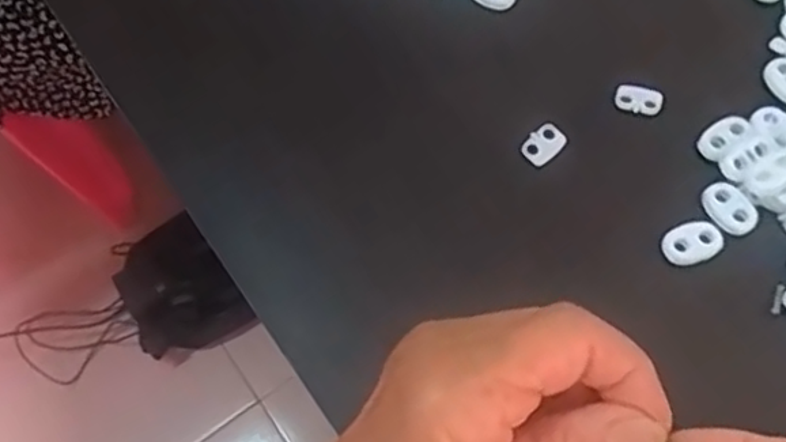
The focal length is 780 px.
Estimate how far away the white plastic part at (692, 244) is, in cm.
30.8
